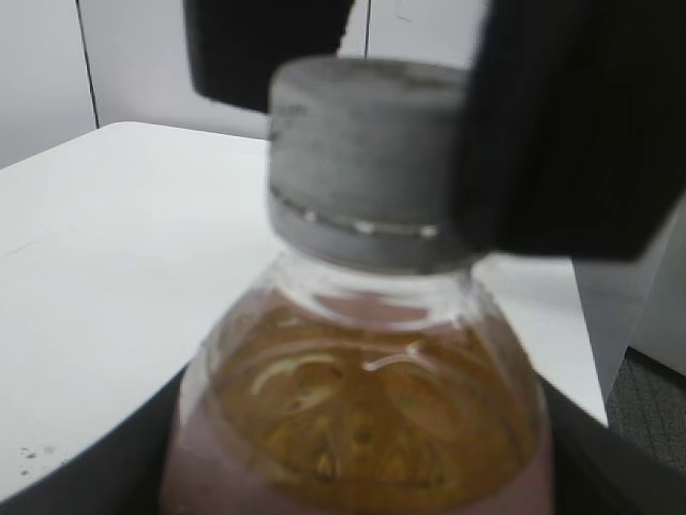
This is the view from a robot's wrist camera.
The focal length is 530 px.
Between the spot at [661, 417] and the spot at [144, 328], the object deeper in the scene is the spot at [661, 417].
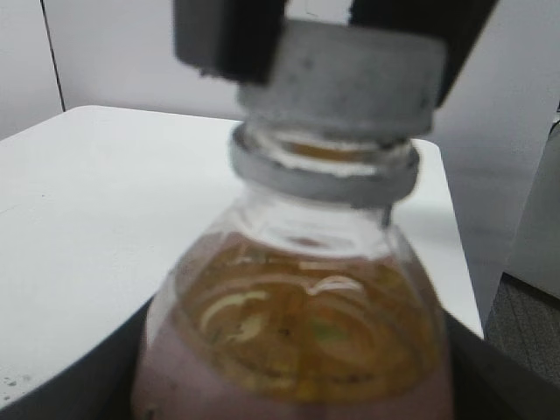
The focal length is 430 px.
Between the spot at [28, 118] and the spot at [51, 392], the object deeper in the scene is the spot at [28, 118].
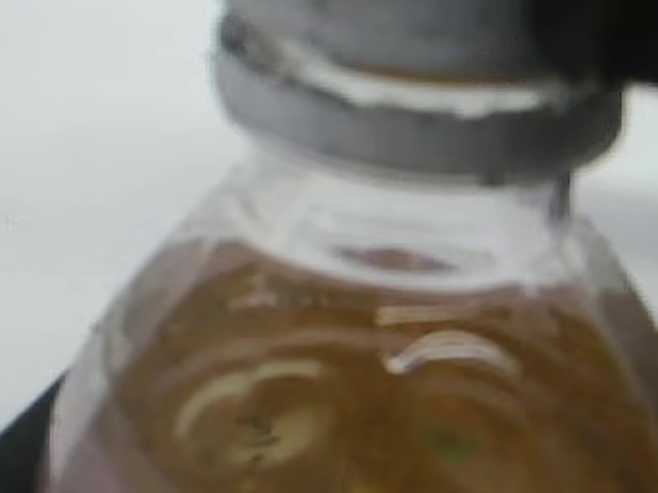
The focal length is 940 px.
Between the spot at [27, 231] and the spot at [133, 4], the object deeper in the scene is the spot at [133, 4].
